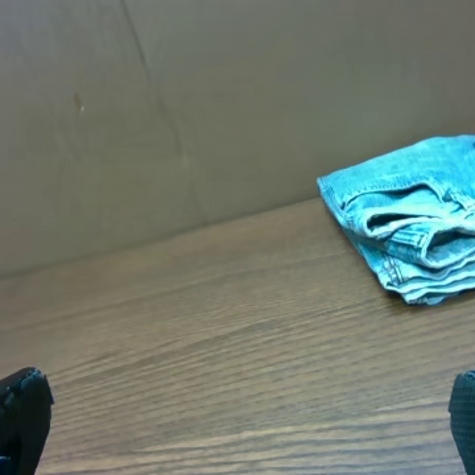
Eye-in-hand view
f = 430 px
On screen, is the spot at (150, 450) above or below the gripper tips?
Below
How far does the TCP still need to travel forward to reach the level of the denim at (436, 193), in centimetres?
Around 35.2 cm
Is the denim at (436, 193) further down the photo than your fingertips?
No
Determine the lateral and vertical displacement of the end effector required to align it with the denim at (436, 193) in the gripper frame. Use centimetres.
19.1 cm right, then 7.3 cm down
